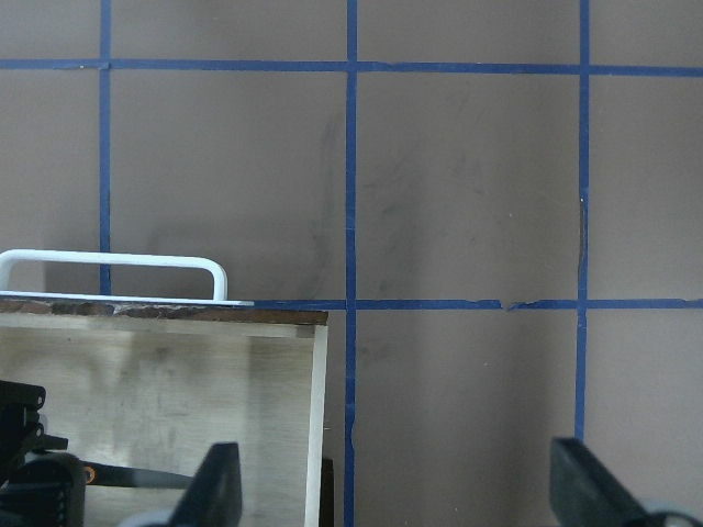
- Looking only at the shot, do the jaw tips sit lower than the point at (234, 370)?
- yep
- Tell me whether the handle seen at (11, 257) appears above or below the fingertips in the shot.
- above
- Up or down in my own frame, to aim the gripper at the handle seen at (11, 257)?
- up
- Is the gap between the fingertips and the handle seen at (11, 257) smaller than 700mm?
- yep
